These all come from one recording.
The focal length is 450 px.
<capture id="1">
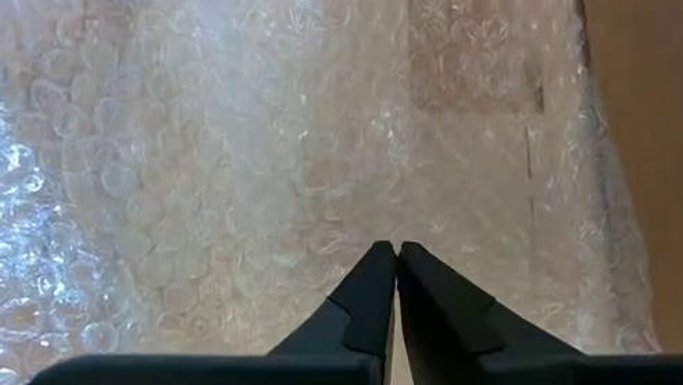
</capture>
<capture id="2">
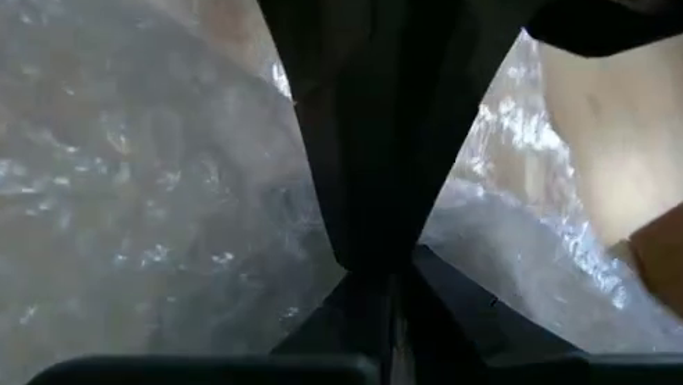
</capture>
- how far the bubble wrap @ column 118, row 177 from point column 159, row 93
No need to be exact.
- I'd say 0.04 m.
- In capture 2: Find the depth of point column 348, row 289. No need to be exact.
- It's roughly 0.08 m from the lens.
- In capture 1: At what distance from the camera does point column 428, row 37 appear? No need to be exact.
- About 0.12 m from the camera.
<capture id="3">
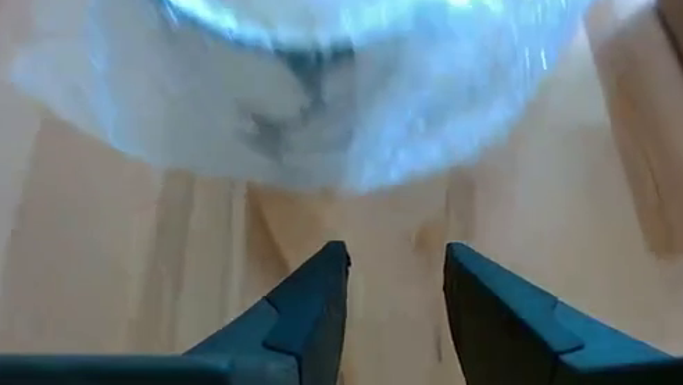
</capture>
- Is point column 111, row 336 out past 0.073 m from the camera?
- yes
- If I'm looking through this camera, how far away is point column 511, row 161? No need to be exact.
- Point column 511, row 161 sits about 0.19 m away.
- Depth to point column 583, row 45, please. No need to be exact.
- The depth is 0.22 m.
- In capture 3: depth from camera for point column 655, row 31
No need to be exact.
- It's 0.23 m away.
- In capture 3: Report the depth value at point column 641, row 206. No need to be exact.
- It's roughly 0.19 m from the lens.
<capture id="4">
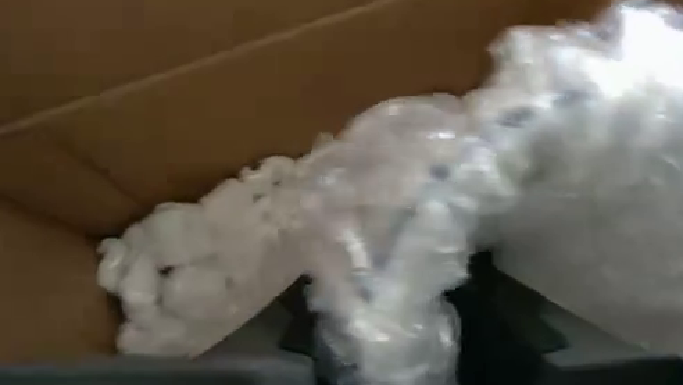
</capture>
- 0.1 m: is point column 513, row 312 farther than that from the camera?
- no
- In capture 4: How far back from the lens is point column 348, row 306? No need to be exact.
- About 0.07 m from the camera.
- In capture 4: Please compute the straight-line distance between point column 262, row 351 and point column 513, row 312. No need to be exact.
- They're about 0.04 m apart.
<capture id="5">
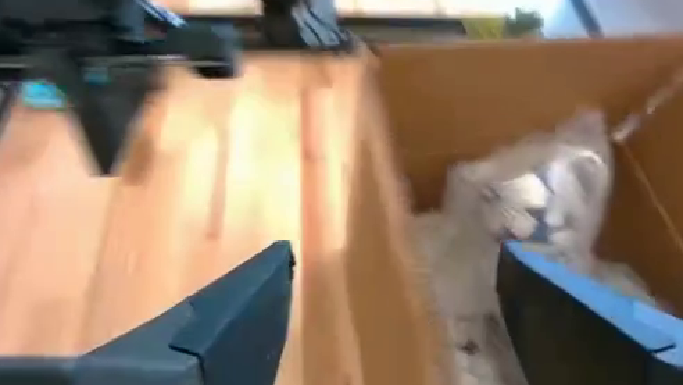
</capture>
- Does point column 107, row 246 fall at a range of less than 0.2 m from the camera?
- no
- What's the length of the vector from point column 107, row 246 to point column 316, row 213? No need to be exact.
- Around 0.23 m.
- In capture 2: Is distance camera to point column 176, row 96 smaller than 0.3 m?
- yes
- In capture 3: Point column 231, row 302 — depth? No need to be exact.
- Somewhere near 0.16 m.
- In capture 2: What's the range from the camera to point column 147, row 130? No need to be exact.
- It's about 0.20 m away.
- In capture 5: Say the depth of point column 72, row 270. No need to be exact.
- About 0.48 m from the camera.
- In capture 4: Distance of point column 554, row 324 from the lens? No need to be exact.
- Close to 0.06 m.
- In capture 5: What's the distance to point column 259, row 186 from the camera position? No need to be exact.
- That's 0.54 m.
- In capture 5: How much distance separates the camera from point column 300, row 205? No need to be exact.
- About 0.53 m from the camera.
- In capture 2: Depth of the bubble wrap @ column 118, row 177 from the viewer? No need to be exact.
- Around 0.19 m.
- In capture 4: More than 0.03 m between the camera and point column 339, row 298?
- yes
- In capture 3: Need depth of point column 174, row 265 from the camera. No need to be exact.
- Approximately 0.17 m.
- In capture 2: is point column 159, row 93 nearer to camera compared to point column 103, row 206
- no
